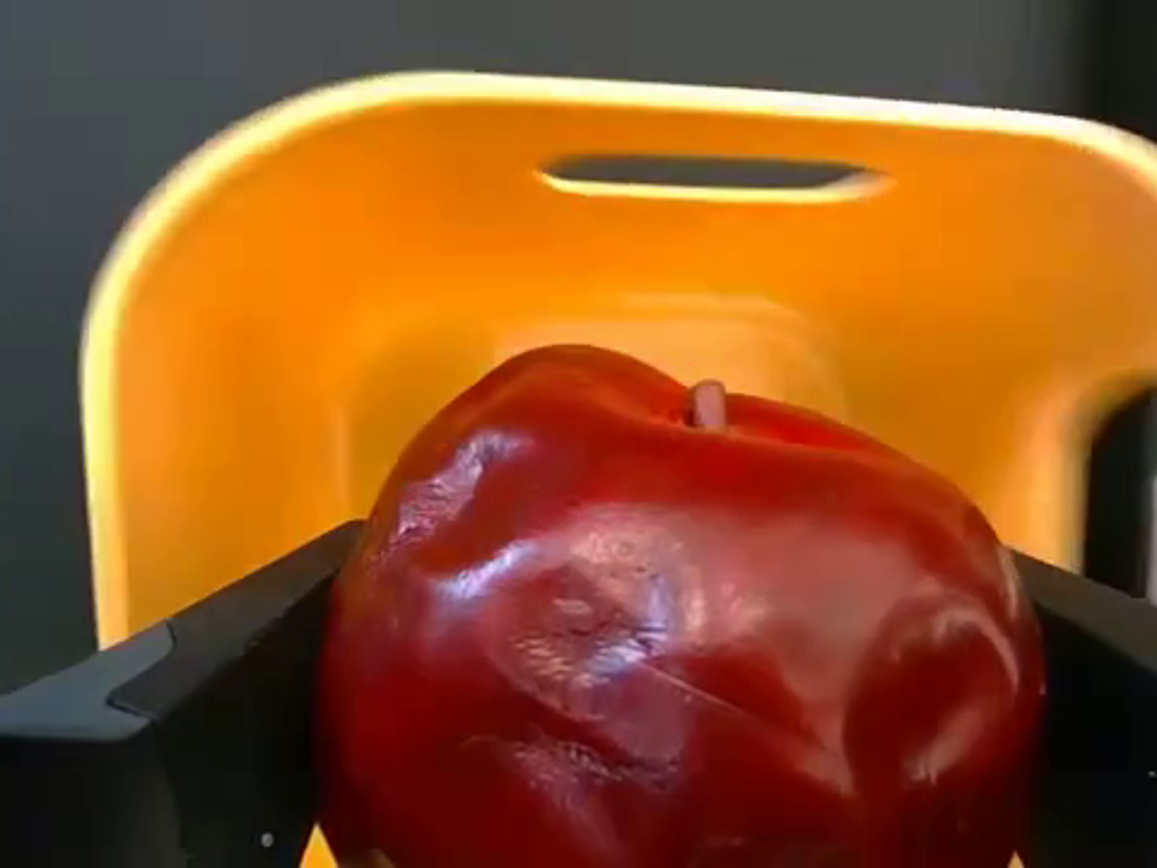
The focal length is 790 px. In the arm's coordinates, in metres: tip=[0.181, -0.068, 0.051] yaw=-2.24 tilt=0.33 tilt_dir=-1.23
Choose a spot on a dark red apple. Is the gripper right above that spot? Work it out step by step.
Dark red apple: pixel (678, 632)
Spot straight below the gripper: (662, 568)
Error right in the picture ≈ -0.012 m (as if seen from straight overhead; perspective puts the point's pixel right of the landing spot)
Error up in the picture ≈ 0.007 m (as if seen from straight overhead; perspective puts the point's pixel below the landing spot)
Picture right, in the arm's axes = (cos(yaw), sin(yaw)) = (cos(-2.24), sin(-2.24)) = (-0.620, -0.784)
Picture up, in the arm's axes = (-sin(yaw), cos(yaw)) = (0.784, -0.620)
Move = error right * picture right + error up * picture up = -0.012 * (-0.620, -0.784) + 0.007 * (0.784, -0.620) = (0.013, 0.005) m
Goal = tip + move = (0.181, -0.068) + (0.013, 0.005) = (0.194, -0.063) m
Distance to move = sqrt(0.013^2 + 0.005^2) = 0.014 m
Lined up (within 0.02 m)? 0.014 < 0.02, so yes
